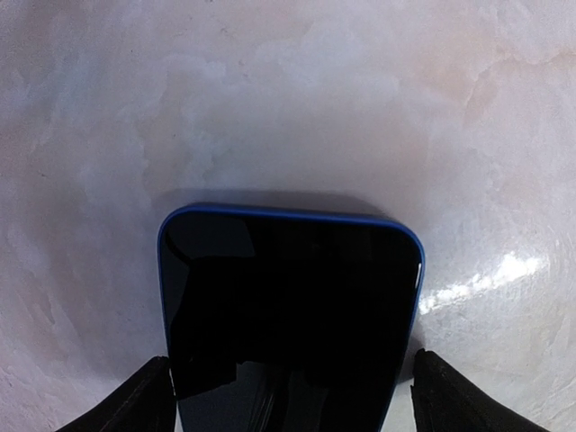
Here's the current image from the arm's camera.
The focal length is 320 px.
The surface at (308, 22) sits 0.074 m from the camera.
The surface at (145, 136) sits 0.082 m from the camera.
The surface at (506, 179) sits 0.081 m from the camera.
The surface at (304, 86) sits 0.078 m from the camera.
The surface at (83, 72) sits 0.078 m from the camera.
